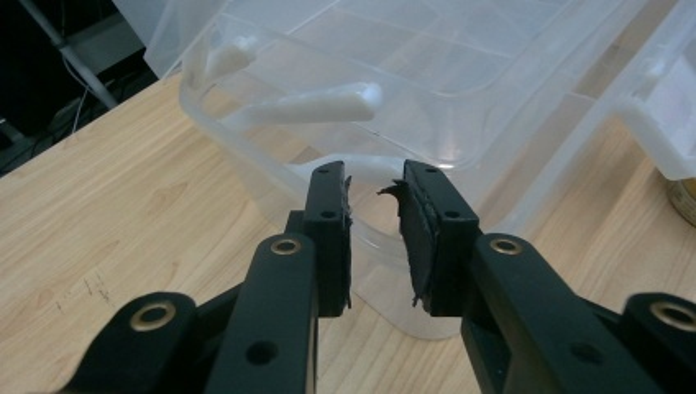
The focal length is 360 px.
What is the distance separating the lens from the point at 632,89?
139mm

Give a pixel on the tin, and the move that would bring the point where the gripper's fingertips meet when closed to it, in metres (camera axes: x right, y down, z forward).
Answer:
[680, 197], offset (0.181, -0.002, 0.091)

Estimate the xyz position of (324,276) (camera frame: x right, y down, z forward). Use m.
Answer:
(-0.006, 0.019, 0.085)

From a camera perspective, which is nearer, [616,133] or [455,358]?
[455,358]

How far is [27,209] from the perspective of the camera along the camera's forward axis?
1.029 ft

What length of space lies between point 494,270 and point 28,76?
6.831 ft

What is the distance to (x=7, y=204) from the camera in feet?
1.060

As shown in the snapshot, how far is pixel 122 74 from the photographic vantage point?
1.781 meters

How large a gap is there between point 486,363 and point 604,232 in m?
0.181

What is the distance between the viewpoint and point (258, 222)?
25.7cm

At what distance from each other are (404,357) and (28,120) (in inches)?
81.33

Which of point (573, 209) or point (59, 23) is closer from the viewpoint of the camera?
point (573, 209)

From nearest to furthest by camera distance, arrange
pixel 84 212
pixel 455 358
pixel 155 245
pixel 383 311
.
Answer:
pixel 455 358, pixel 383 311, pixel 155 245, pixel 84 212

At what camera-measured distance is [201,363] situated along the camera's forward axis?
0.062 metres

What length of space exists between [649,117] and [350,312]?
16.7 cm

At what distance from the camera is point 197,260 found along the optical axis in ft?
0.806

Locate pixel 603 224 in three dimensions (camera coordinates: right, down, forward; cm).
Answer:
(15.0, 1.6, 20.8)

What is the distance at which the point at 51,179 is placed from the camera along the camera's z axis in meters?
0.334
